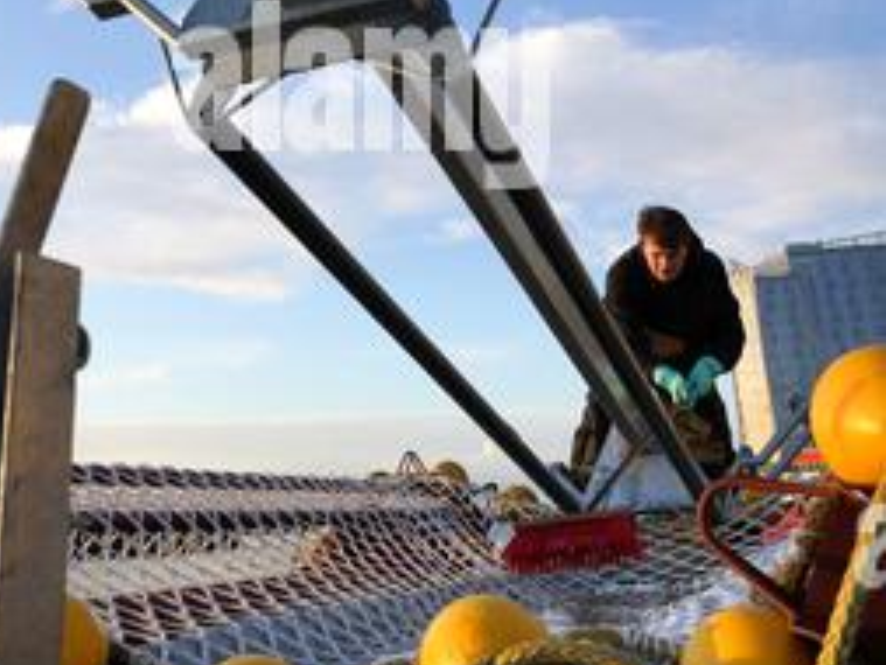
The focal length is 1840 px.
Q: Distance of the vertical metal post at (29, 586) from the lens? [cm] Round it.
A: roughly 221cm
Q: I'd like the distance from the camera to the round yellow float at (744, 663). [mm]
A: roughly 2797mm
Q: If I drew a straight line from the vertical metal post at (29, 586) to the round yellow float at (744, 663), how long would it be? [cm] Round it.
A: roughly 117cm
